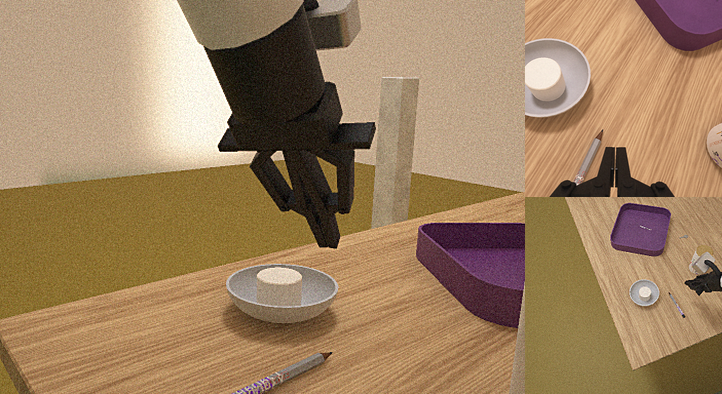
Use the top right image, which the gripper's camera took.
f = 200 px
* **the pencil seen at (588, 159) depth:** 24.4cm.
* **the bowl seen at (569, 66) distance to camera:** 29.6cm.
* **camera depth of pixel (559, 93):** 27.0cm.
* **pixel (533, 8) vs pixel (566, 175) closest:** Pixel (566, 175).
